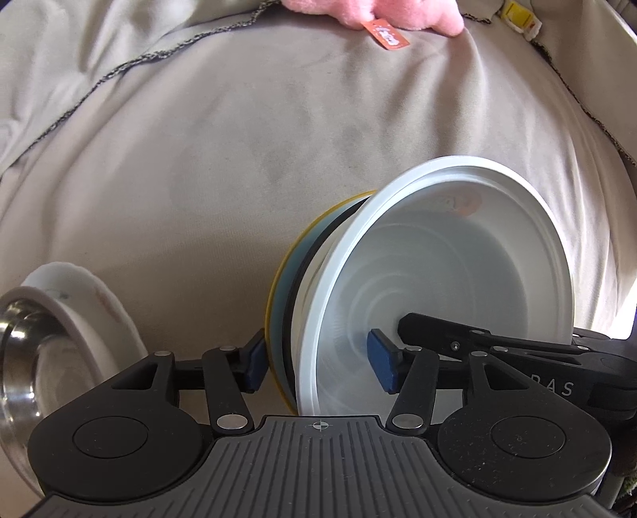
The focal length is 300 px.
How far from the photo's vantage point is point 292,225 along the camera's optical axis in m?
0.216

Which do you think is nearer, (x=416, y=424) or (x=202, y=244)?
(x=416, y=424)

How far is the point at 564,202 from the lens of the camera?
0.256 meters

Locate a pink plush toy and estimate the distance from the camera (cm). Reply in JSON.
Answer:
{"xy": [378, 12], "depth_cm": 25.4}

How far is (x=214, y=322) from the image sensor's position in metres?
0.199

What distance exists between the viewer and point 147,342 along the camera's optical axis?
190mm

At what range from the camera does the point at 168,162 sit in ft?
0.710

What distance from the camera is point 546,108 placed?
0.942 feet

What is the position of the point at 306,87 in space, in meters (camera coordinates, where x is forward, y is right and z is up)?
(0.241, -0.012, 0.160)

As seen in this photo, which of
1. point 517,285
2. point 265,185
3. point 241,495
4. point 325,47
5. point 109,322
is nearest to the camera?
point 241,495

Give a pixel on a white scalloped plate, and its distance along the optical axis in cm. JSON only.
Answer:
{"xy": [92, 302], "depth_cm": 16.8}

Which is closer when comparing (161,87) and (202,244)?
(202,244)

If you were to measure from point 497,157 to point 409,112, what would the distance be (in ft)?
0.332

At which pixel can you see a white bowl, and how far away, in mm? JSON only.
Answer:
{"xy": [457, 279], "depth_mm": 146}

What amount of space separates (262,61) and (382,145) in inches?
5.87

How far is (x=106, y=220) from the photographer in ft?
0.662

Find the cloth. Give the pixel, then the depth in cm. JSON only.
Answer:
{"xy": [238, 159], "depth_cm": 22.2}

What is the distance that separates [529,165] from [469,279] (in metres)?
0.220

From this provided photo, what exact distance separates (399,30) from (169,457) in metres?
0.415

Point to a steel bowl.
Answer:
[24, 351]

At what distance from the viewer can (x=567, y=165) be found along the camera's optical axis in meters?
0.268

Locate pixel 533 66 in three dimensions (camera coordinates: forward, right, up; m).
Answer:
(0.311, 0.350, 0.319)
